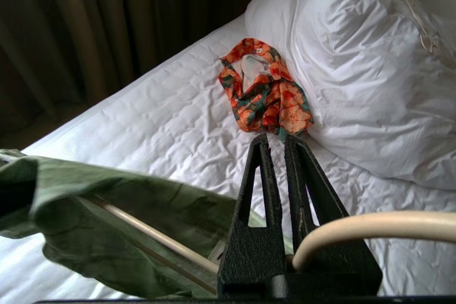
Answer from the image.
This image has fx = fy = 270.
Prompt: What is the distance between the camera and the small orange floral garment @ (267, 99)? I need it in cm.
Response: 83.8cm

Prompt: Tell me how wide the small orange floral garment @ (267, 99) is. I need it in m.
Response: 0.222m

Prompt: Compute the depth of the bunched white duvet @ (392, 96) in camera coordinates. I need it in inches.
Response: 30.0in

